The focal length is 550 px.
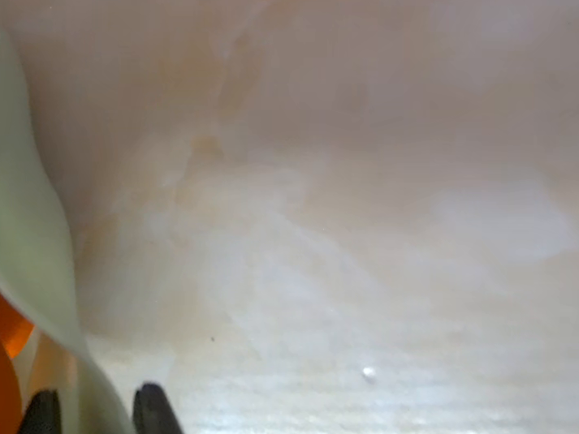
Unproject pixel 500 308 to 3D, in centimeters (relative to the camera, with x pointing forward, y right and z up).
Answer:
(12.3, 3.5, -1.4)

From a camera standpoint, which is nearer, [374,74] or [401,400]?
[374,74]

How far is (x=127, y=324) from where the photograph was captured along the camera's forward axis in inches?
5.80

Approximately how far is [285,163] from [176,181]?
0.026 metres

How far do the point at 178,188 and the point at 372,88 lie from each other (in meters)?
0.048

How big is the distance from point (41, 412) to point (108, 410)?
0.037 ft

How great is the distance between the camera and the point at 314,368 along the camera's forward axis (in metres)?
0.137

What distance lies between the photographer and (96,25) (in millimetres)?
120

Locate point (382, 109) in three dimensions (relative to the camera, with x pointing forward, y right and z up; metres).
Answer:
(0.114, 0.016, 0.020)

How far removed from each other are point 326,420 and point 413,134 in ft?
0.211

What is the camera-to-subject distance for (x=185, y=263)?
137 mm

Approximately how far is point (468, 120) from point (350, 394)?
0.198 ft

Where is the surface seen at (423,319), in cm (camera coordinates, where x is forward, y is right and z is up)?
(12.7, 2.3, -1.7)

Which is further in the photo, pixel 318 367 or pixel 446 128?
pixel 318 367

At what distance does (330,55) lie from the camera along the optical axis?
0.112 metres

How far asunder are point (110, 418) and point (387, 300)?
0.210 ft

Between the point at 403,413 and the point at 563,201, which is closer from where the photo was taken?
the point at 563,201

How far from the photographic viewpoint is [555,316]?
121 mm

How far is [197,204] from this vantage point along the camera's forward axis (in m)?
0.130

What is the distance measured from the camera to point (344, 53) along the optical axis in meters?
0.112

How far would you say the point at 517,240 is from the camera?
0.118 m
